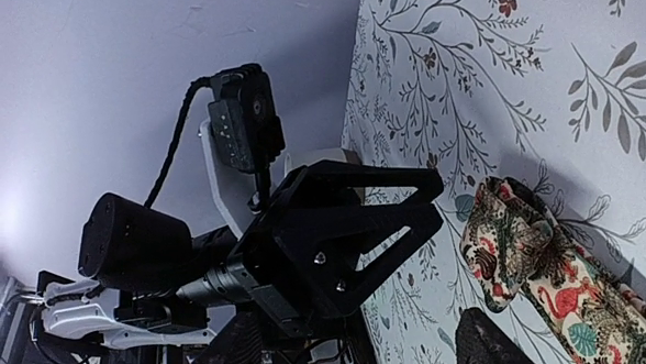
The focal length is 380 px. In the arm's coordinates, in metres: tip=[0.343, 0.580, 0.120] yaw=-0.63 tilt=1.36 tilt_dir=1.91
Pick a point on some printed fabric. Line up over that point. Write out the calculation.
Printed fabric: pixel (638, 357)
Spot straight below the gripper: (585, 277)
Offset right in the picture ≈ 0.028 m
Offset up in the picture ≈ -0.025 m
Picture right, in the arm's axes = (cos(yaw), sin(yaw)) = (cos(-0.63), sin(-0.63)) = (0.808, -0.589)
Picture up, in the arm's axes = (-sin(yaw), cos(yaw)) = (0.589, 0.808)
Move = offset right × picture right + offset up × picture up = 0.028 × (0.808, -0.589) + (-0.025) × (0.589, 0.808) = (0.008, -0.037) m
New position = tip + move = (0.343, 0.580) + (0.008, -0.037) = (0.351, 0.543) m
Distance to move = √(0.008² + (-0.037)²) = 0.038 m
Lined up before the move (within 0.02 m)? 0.038 ≥ 0.02, so no
